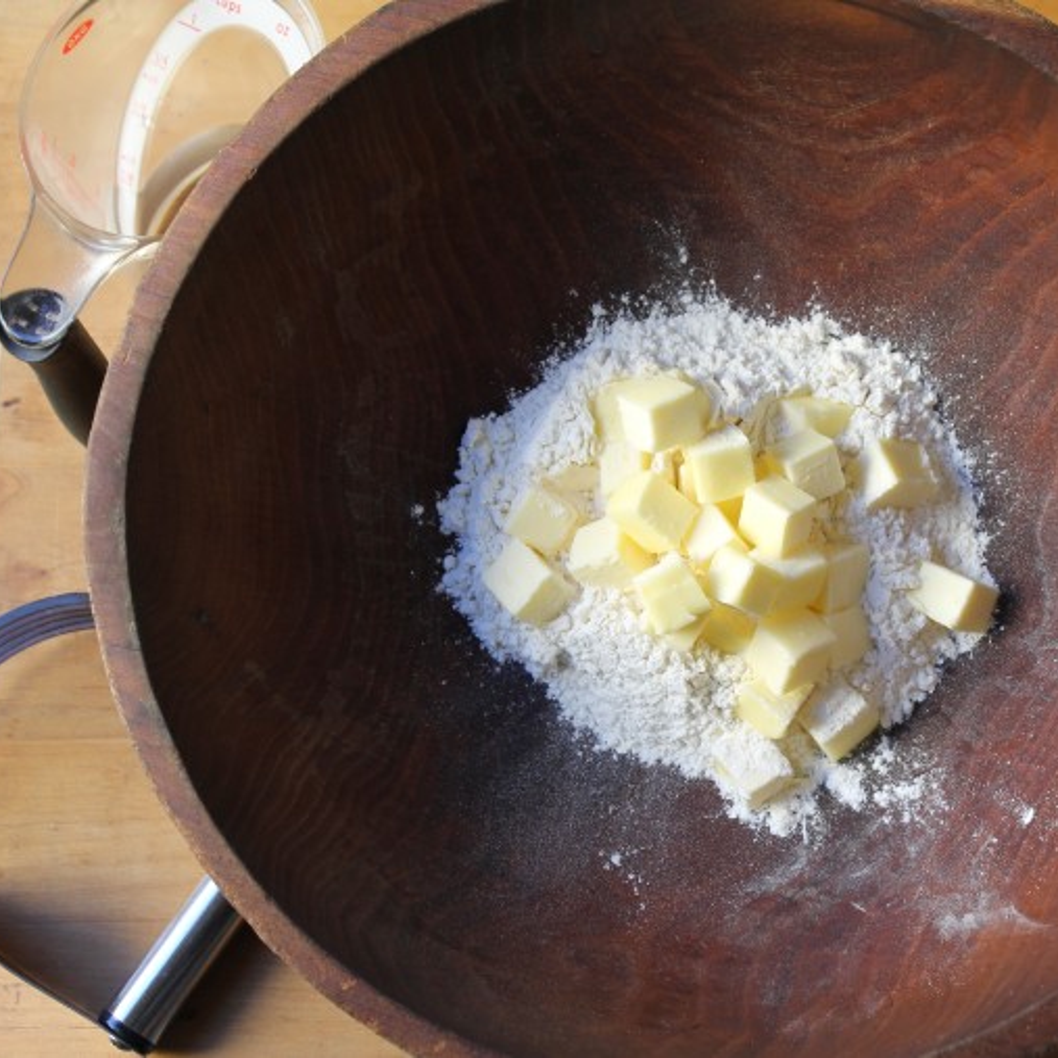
the depth at the white flour? Measure in cm.
about 49.8 centimetres

Does the gap between the lens and the surface at (846,149) exceed 100 centimetres?
nope

Let me check the distance from the white flour at (706,681) to the butter cube at (789,650). Measure in cm.
about 2.6 centimetres

camera to the butter cube at (789,650) distance pls
Measure in cm.
about 48.1 centimetres

distance from camera to the measuring cup handle at (63,372)? Measure in cm.
about 49.9 centimetres

Estimate the camera's range to the surface at (781,362). Measure in cm.
about 51.5 centimetres

the depth at the surface at (641,399)? Measure in cm.
about 48.9 centimetres

